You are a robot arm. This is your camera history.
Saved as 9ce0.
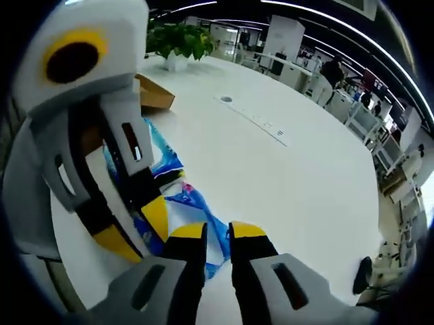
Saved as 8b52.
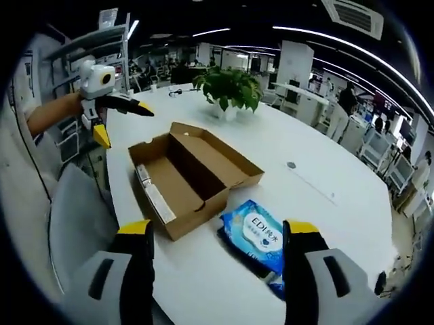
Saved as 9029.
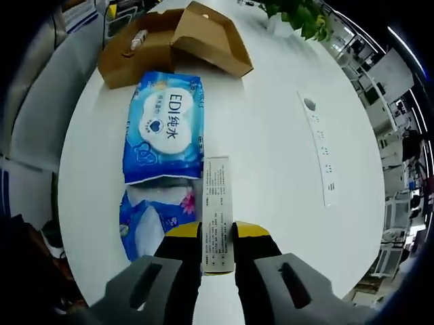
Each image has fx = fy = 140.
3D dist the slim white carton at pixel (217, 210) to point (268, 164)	6 inches
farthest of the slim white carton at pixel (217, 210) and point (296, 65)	point (296, 65)
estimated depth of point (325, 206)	9 inches
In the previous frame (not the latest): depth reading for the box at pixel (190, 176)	17 inches
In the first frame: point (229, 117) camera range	15 inches
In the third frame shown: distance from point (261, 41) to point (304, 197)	20 inches
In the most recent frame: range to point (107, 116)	8 inches
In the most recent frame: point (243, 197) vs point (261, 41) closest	point (243, 197)
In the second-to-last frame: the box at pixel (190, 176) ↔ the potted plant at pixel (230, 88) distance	18 inches
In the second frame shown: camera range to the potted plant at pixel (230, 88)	24 inches
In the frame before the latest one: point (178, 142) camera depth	17 inches
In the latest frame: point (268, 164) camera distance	9 inches
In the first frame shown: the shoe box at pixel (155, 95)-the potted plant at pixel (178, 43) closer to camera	the shoe box
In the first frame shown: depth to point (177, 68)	25 inches
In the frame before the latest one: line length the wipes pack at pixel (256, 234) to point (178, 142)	13 inches
